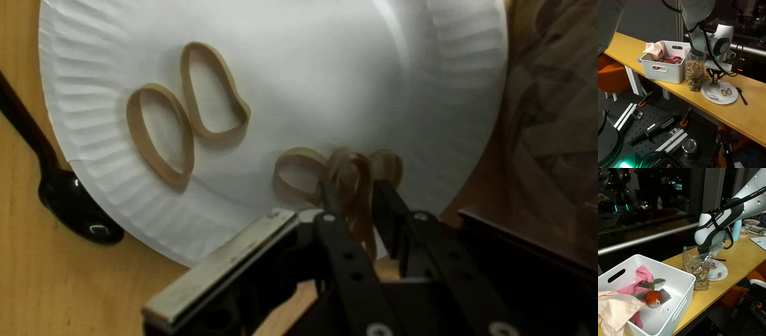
From where the camera stands, is the black spoon at column 77, row 206 or the spot at column 567, row 44 closer? The spot at column 567, row 44.
Compare the depth of the spot at column 477, row 300 and the spot at column 442, row 63; which is closer to the camera? The spot at column 477, row 300.
Can you tell me which is farther away, the spot at column 422, row 43 or the spot at column 494, row 163? The spot at column 494, row 163.
